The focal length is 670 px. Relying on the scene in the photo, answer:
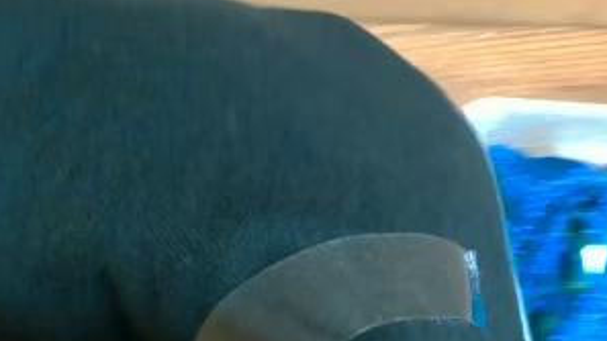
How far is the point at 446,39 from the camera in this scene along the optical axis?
618mm

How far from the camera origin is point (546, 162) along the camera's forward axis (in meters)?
0.415

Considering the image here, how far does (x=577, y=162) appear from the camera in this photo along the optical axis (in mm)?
408

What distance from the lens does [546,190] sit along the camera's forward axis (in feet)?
1.297

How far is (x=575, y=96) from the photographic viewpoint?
2.011 ft

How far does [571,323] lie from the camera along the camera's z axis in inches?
14.18

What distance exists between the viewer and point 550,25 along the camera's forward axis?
0.654m

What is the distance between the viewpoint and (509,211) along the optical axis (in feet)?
1.323

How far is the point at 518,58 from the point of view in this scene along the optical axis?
62.3 centimetres
